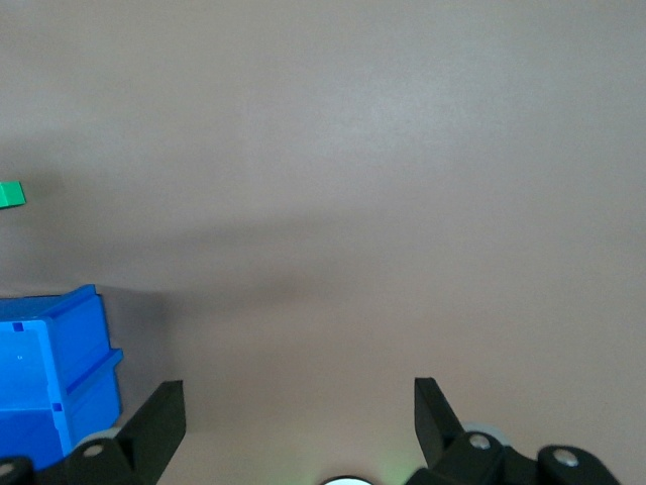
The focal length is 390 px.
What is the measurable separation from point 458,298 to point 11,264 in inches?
28.64

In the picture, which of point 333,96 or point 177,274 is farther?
point 177,274

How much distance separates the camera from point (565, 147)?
562mm

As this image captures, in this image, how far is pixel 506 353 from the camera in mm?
632

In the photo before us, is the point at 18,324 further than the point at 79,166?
No

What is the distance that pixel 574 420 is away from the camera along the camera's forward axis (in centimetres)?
65.2

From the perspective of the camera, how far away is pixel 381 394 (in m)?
0.66

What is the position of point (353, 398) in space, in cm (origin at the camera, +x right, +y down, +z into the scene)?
(4.8, 26.1, 65.9)

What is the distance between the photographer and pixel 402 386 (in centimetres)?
65.1

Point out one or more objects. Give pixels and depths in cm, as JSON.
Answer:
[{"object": "green cube", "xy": [9, 192], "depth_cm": 57.6}]

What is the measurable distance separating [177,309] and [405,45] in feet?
1.75

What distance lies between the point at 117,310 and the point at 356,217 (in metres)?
0.42

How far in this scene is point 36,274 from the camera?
63.6 centimetres

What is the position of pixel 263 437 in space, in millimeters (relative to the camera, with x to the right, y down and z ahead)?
(-108, 338, 682)

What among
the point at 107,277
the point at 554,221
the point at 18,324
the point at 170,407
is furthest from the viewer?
the point at 107,277

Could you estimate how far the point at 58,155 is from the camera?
59.4 cm

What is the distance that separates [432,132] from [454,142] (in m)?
0.04

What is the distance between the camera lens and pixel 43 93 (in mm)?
575
